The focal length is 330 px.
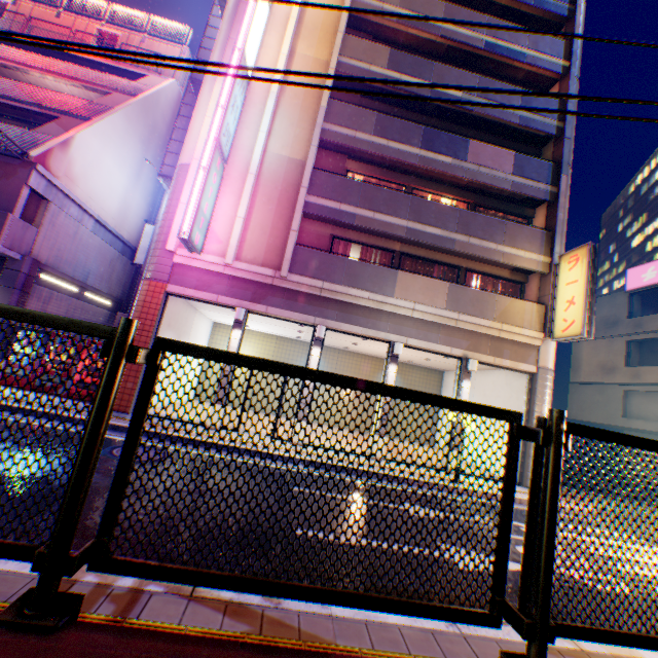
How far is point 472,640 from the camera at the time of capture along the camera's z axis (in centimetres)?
332

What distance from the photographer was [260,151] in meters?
12.2

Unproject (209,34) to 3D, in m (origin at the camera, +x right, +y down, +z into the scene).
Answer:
(-5.41, -13.31, 14.87)

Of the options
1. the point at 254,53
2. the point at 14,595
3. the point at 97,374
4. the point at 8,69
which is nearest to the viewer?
the point at 14,595

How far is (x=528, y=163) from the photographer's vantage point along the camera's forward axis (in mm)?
13805

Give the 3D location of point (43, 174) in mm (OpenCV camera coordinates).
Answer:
(-9505, -5155, 10961)

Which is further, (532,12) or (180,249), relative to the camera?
(532,12)

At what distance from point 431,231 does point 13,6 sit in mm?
26796

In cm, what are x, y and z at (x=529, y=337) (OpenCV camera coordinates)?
(780, 34, 1277)

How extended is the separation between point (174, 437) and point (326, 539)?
5.83m

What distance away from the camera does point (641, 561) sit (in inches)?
286

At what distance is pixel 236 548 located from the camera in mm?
4500

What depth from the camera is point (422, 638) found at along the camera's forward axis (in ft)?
10.5

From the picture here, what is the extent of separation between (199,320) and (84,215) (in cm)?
617

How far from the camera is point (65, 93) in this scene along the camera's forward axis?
16312 millimetres

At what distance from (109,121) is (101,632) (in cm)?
1772

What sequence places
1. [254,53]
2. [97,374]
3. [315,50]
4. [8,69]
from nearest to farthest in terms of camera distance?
[97,374] → [254,53] → [315,50] → [8,69]

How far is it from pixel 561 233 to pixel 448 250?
4.78 m

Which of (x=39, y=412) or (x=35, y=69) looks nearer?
(x=39, y=412)

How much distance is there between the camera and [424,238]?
12.7 m

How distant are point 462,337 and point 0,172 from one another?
54.5 feet

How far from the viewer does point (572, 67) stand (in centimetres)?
1465

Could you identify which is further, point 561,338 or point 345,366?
point 345,366
